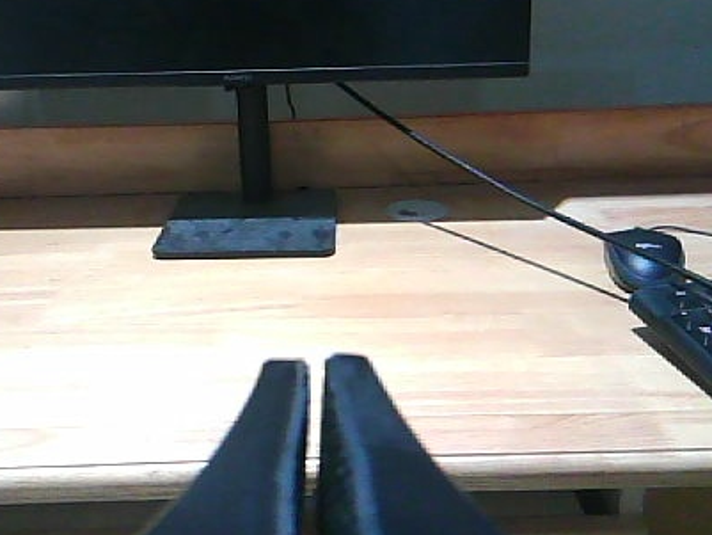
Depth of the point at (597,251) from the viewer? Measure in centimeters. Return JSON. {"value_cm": 82.6}
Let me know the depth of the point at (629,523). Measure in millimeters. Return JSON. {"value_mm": 576}
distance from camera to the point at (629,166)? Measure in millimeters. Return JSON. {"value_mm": 1019}
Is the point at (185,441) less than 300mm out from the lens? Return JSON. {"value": false}
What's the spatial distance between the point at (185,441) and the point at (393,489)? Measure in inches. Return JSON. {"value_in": 19.1}
